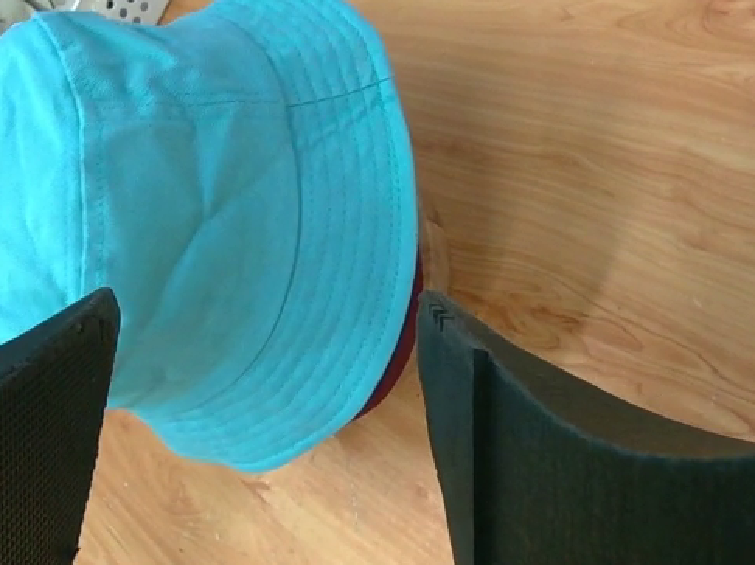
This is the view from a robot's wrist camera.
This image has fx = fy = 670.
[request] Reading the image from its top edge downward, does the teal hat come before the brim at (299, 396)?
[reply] yes
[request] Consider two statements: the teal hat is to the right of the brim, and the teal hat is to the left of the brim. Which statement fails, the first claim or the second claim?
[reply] the first claim
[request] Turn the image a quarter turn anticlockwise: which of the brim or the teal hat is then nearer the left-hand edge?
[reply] the teal hat
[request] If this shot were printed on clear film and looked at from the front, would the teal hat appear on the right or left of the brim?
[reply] left
